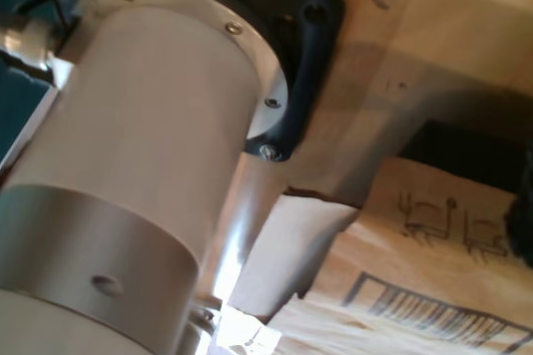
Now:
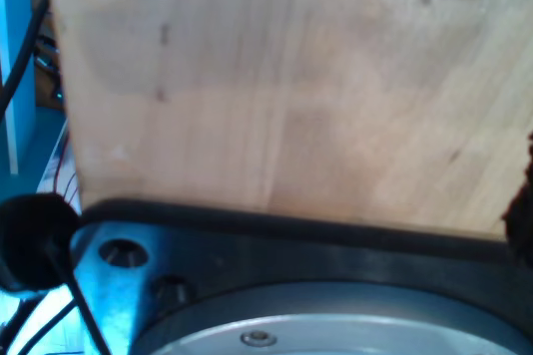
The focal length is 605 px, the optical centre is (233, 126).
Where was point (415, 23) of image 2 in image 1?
out of view
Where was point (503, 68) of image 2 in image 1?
out of view
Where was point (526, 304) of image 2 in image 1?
[262, 2]
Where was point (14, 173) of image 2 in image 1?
out of view
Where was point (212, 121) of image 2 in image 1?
out of view
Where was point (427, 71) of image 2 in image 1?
out of view
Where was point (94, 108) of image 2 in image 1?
out of view
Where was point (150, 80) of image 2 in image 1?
out of view
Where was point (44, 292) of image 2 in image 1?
out of view
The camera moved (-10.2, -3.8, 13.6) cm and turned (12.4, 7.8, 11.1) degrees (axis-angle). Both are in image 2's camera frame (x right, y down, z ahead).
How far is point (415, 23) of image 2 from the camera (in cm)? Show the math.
In image 1: out of view, so can't triangulate
Depth: about 10.3 cm
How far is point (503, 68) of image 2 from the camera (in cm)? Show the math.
In image 1: out of view, so can't triangulate
Depth: about 10.8 cm
